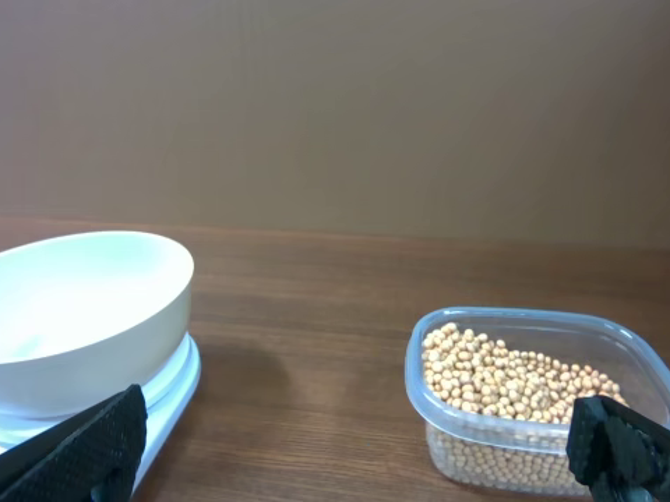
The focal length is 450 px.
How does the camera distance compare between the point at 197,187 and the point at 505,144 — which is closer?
the point at 505,144

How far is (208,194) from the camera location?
2.123 feet

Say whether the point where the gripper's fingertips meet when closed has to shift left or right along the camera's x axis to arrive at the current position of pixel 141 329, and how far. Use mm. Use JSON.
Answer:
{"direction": "left", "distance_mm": 121}

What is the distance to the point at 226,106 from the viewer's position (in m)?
0.588

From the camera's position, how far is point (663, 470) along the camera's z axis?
0.217ft

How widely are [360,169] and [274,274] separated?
180mm

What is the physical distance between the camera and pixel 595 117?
517mm

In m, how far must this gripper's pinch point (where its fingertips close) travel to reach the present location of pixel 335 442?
0.240

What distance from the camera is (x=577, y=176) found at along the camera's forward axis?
1.809 ft

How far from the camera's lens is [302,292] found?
49.8cm

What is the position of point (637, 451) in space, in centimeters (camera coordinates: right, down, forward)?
(5.1, 3.4, 7.3)

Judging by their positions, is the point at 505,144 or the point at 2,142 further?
the point at 2,142

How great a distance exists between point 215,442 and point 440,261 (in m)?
0.341

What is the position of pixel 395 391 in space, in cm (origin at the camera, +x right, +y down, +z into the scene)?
(4.9, 11.1, 35.6)

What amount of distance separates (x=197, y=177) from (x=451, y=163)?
1.133 ft

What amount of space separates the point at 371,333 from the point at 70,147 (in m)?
0.510

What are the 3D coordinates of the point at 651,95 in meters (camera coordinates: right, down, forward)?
(0.366, -0.180, 0.496)

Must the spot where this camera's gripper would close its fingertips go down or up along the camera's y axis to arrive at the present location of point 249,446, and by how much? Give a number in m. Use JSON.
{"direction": "down", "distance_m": 0.099}

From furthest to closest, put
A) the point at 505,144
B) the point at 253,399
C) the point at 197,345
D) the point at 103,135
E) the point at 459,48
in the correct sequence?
the point at 103,135, the point at 505,144, the point at 459,48, the point at 197,345, the point at 253,399

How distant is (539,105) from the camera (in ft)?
1.714

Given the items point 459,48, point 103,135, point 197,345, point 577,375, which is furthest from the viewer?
point 103,135

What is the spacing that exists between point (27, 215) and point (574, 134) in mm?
783

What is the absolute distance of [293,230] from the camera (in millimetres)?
645

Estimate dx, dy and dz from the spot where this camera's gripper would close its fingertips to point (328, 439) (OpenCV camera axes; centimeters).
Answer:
(-1.0, 9.7, 22.1)

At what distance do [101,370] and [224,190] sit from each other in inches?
15.78

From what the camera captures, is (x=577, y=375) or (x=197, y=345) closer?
(x=577, y=375)

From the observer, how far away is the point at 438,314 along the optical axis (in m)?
0.322
